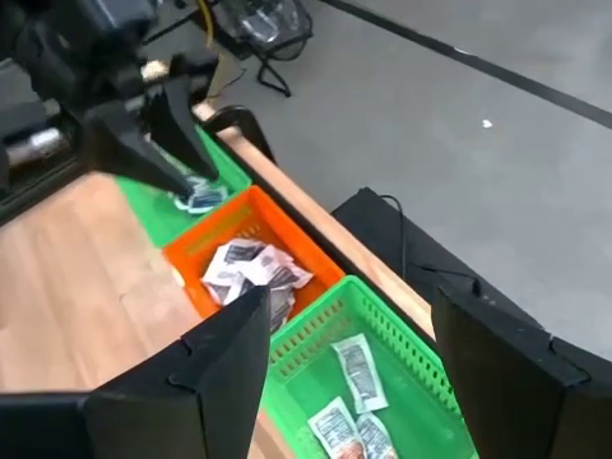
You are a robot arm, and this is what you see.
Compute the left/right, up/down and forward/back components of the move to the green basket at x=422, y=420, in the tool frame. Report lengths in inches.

Go 2.6 inches to the right, 7.3 inches down and 5.6 inches forward.

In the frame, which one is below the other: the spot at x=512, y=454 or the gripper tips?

In the frame, the spot at x=512, y=454 is below the gripper tips.

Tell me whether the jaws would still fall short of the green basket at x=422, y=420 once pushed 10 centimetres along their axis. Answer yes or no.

yes

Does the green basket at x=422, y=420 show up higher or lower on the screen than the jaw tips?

The green basket at x=422, y=420 is lower in the photo.

